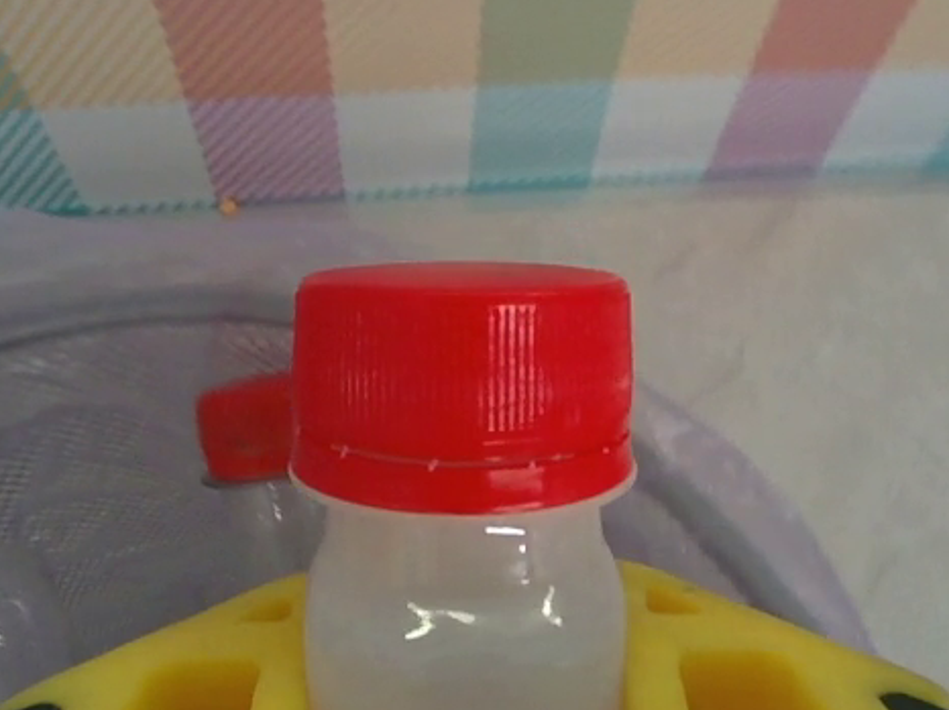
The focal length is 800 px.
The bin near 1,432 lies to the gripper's left.
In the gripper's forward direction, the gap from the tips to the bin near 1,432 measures 9 centimetres.
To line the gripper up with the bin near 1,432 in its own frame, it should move 11 centimetres to the left and 4 centimetres down.
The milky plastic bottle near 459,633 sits 3 centimetres from the gripper's fingertips.
